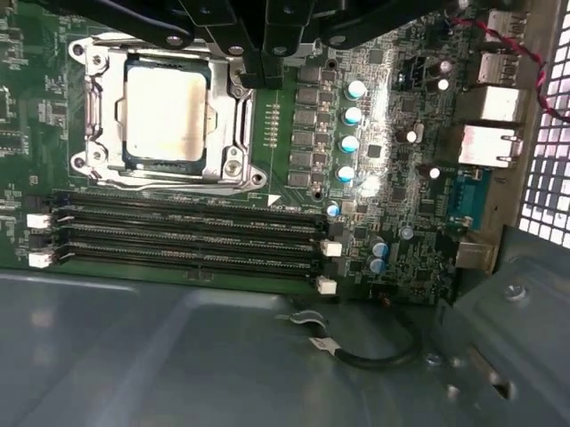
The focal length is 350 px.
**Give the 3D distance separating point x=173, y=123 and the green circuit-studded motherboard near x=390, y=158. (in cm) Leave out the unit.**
11.2

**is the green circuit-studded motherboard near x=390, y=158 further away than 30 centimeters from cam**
no

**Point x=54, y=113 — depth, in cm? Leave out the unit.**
18.2

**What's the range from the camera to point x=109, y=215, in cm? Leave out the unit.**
18.9

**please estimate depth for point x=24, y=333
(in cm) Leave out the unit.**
14.4

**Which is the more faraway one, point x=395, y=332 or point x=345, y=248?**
point x=345, y=248

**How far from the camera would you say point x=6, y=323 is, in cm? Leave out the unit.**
15.0

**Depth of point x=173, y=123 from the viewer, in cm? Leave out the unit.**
17.4

